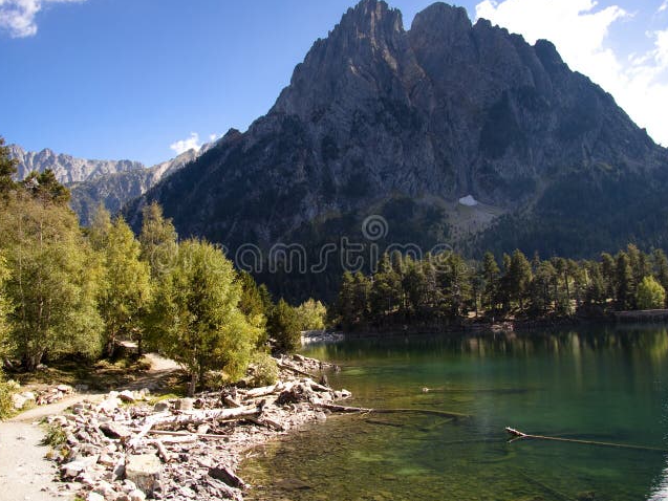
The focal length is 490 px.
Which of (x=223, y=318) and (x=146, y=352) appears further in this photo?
(x=146, y=352)

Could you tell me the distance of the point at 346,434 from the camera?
1389 inches

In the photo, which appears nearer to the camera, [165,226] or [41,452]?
[41,452]

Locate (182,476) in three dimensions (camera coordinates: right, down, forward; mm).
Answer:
(-7528, 11230, 24144)

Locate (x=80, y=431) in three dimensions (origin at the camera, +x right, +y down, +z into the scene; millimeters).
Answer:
(-14079, 10025, 26589)

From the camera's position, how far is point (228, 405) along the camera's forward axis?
130 ft

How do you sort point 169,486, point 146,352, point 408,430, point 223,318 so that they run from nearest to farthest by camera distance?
point 169,486 → point 408,430 → point 223,318 → point 146,352

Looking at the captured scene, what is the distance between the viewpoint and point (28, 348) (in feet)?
133

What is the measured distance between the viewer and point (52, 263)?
42.4 meters

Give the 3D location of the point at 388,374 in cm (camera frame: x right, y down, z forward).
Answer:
(738, 1703, 6786)

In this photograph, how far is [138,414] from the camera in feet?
114

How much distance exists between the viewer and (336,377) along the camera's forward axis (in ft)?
219

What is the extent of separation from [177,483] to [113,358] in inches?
1382

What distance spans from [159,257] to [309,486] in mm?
52339

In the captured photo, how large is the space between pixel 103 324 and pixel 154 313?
5368 mm

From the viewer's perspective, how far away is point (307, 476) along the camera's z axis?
26569 mm

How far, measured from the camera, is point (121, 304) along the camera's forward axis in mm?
50810

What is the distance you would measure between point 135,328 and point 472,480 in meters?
47.5

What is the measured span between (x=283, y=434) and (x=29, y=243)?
30716 mm

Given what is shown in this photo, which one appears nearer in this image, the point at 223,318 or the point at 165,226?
the point at 223,318

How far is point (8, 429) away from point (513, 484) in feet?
90.4

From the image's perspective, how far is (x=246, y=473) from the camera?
89.0 ft

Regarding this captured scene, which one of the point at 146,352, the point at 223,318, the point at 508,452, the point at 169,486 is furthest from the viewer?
the point at 146,352
